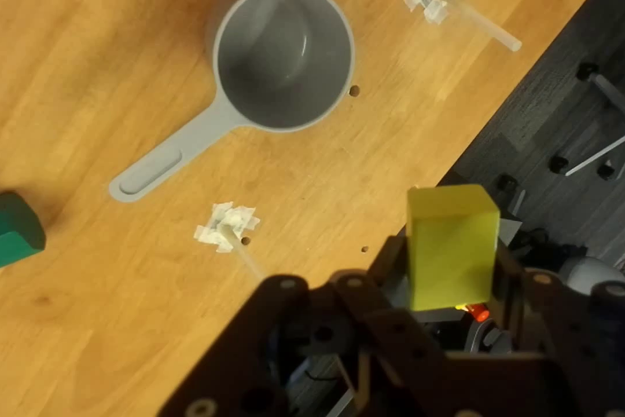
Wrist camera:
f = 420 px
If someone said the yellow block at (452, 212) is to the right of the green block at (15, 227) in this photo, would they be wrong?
no
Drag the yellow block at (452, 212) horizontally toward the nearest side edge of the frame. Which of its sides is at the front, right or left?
right
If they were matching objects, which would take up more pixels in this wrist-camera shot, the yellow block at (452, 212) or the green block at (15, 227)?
the yellow block
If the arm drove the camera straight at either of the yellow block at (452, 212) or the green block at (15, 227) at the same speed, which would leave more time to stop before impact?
the green block
